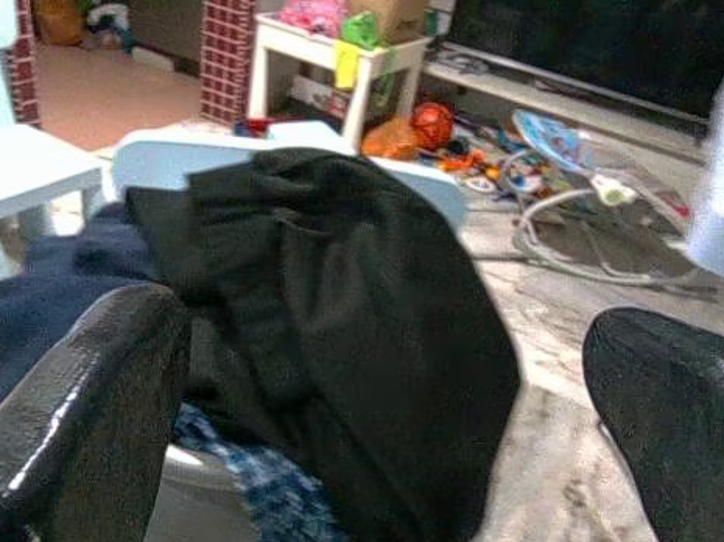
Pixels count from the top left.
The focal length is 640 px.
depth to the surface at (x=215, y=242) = 43.5 cm
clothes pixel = (x=319, y=316)
